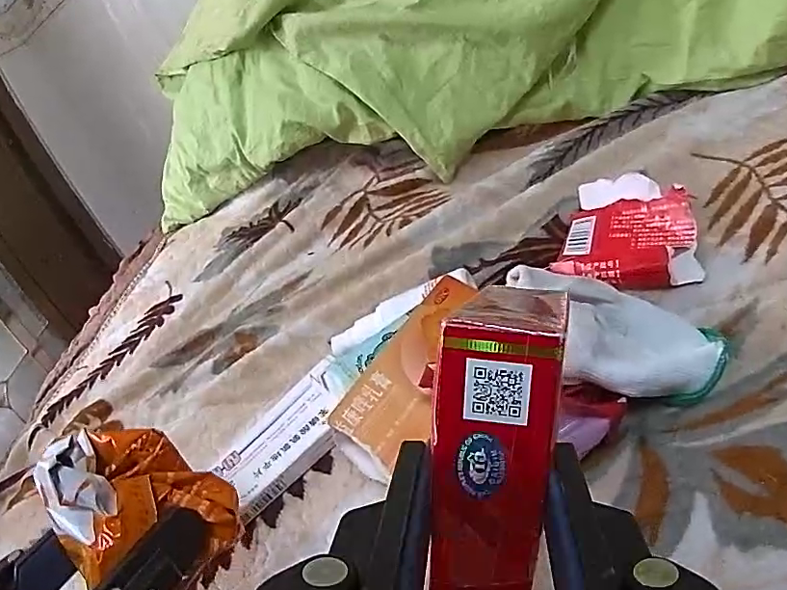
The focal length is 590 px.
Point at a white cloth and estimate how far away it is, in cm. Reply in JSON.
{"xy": [633, 348], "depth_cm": 24.0}
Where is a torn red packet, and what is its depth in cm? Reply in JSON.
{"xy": [633, 234], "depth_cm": 34.2}
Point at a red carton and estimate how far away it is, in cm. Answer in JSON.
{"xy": [504, 343], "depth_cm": 10.6}
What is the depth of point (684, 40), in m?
0.47
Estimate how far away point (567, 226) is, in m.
0.39
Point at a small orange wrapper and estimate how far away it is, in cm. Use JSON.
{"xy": [145, 469], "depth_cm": 17.6}
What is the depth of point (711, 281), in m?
0.30
